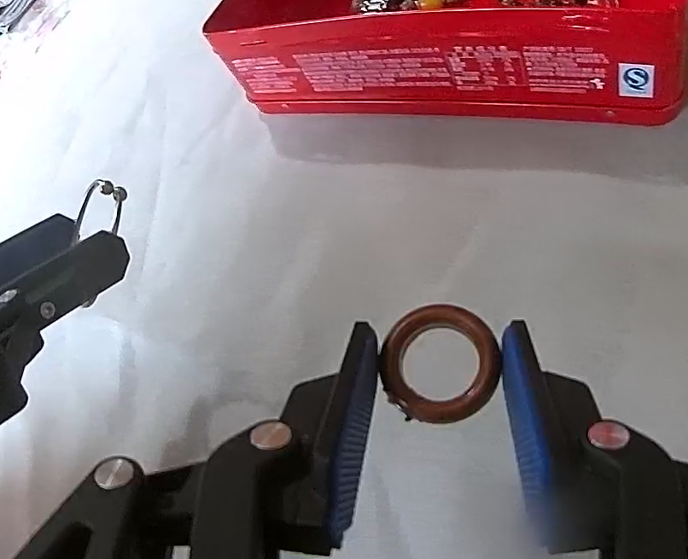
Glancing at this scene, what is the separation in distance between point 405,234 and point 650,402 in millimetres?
127

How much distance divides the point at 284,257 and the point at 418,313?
5.52 inches

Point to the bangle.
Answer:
[101, 190]

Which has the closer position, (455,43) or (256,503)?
(256,503)

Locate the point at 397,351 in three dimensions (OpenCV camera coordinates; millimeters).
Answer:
(13, 17, 126)

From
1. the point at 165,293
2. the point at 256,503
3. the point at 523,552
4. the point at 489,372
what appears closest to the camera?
the point at 256,503

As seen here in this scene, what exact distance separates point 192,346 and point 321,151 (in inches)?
4.85

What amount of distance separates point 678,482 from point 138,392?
25.8cm

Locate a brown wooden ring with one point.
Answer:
(404, 340)

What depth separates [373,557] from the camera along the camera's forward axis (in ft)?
0.594

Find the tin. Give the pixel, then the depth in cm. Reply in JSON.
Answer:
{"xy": [465, 75], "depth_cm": 22.0}

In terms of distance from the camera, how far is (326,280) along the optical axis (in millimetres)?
242

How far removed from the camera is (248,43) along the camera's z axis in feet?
0.828

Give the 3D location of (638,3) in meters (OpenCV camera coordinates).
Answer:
(0.162, -0.154, 0.231)

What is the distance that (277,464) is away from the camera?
7.7cm

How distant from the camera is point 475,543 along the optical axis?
0.553 ft

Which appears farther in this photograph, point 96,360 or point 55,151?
point 55,151

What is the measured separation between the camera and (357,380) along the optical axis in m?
0.102

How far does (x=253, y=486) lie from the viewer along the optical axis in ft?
0.234

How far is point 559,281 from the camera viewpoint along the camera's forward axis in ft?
0.639
